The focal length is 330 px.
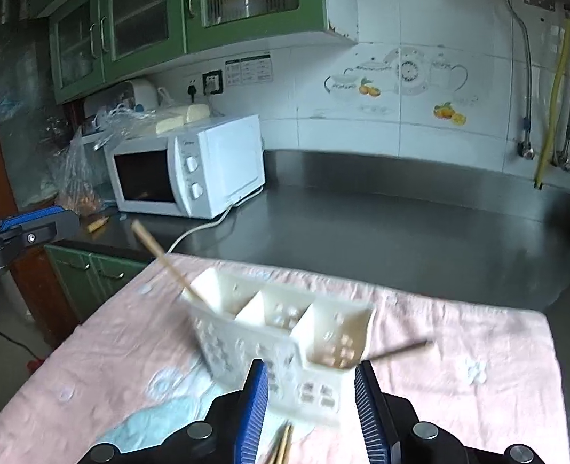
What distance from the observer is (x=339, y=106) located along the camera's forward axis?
966 mm

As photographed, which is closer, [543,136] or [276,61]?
[543,136]

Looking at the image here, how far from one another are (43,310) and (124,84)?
3.243ft

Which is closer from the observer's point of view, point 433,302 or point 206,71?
point 433,302

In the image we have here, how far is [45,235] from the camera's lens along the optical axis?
0.582 feet

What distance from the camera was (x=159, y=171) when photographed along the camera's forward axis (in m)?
0.890

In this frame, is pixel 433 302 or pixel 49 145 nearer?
pixel 433 302

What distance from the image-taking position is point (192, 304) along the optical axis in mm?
321

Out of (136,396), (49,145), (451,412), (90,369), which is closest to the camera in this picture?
(451,412)

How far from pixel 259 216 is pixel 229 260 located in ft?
0.769

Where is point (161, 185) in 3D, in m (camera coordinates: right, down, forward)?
(-0.358, -0.143, 0.911)

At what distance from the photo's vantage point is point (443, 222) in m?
0.793

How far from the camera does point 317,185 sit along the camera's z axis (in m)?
1.087

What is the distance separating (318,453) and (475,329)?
30.5cm

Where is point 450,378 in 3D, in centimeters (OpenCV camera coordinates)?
(21.2, 18.2, 35.2)

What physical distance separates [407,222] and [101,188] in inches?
43.47

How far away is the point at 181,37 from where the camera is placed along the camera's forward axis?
720mm

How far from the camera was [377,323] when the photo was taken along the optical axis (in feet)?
1.509

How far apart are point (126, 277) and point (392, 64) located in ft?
3.220

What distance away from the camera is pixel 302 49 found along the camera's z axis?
0.923 m

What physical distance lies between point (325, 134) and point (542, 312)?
804 millimetres

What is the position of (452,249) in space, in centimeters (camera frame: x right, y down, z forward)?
(37.1, 3.0, 66.4)

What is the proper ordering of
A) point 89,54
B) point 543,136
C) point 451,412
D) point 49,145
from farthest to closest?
1. point 49,145
2. point 89,54
3. point 543,136
4. point 451,412
